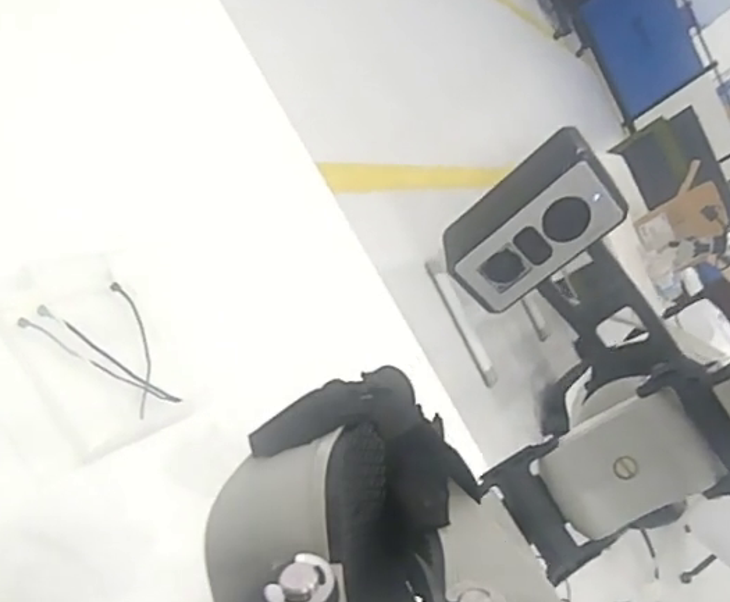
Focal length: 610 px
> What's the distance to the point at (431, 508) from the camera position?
~10.8 centimeters.
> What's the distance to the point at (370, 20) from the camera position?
~289.9 centimeters.
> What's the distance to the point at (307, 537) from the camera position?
~9.9 centimeters.
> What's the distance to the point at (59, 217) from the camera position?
~40.7 centimeters.
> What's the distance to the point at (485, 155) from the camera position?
~328.3 centimeters.
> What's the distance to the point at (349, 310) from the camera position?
~59.0 centimeters.
